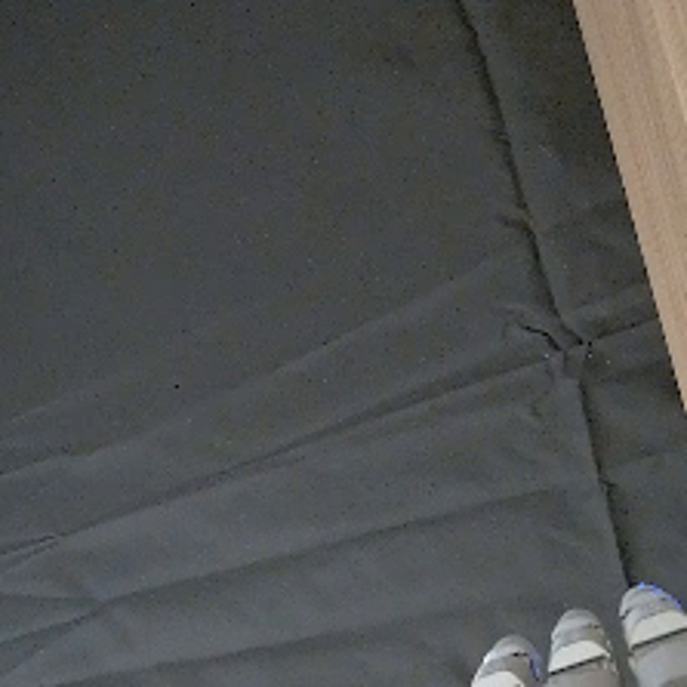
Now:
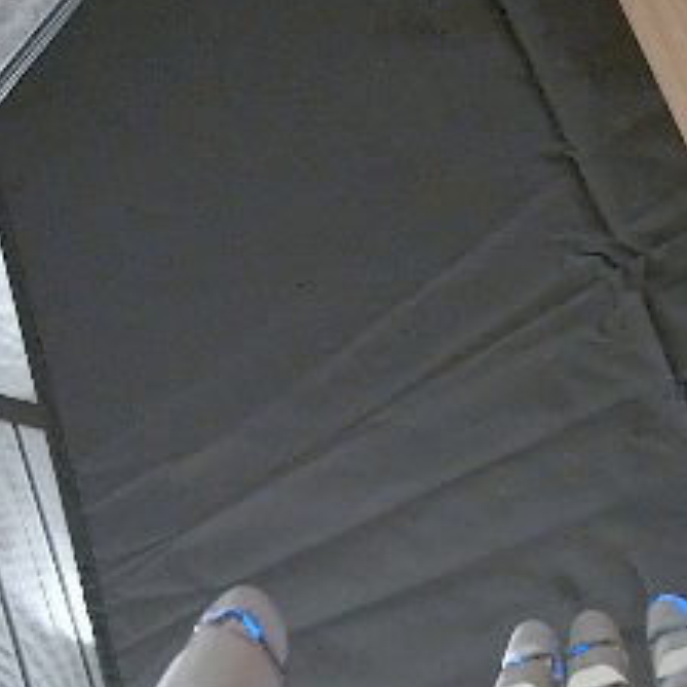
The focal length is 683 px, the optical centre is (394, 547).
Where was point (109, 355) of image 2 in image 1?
[24, 326]
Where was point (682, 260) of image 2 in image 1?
[623, 357]
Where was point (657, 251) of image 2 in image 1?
[600, 342]
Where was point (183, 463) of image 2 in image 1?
[84, 459]
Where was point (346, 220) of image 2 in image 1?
[293, 238]
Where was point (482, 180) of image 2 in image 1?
[437, 228]
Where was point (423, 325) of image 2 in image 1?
[355, 366]
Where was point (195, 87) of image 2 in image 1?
[159, 63]
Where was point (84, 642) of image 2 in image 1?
out of view
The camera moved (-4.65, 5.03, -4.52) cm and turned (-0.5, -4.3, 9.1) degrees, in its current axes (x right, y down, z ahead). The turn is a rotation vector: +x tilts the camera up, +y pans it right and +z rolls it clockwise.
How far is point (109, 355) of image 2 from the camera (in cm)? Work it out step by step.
Same point in image 1: (24, 326)
Lens distortion: small, but non-square pixels can throw off triangulation
Depth ≈ 95.5 cm
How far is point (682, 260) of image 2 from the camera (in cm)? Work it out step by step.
Same point in image 1: (623, 357)
Lens distortion: small, but non-square pixels can throw off triangulation
Depth ≈ 62.9 cm
